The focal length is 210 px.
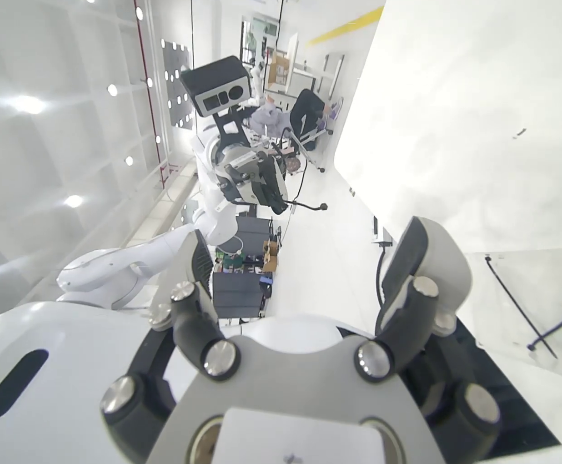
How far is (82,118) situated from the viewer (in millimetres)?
4121

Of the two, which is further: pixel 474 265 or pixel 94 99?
pixel 94 99

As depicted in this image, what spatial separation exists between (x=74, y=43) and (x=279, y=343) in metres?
6.101

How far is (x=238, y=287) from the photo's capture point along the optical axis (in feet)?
15.245

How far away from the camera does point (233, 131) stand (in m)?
0.299

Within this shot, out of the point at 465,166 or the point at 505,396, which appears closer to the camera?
the point at 465,166

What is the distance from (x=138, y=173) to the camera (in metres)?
5.796

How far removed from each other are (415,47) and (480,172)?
294 millimetres

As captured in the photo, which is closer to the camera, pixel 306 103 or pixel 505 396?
pixel 505 396

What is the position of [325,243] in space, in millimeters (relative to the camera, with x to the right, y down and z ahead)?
(536, 124, 2384)

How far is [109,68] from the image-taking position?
441.4 cm

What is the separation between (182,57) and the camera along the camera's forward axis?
543.8 centimetres

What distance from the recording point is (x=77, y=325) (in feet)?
1.165

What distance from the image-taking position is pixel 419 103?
1.043 feet

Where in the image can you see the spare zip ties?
[521,307]

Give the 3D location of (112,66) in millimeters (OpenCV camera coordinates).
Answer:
(-3621, -3605, 4458)

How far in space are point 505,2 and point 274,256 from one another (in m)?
4.776

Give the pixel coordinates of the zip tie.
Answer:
(512, 292)

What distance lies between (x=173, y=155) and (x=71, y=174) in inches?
116.94
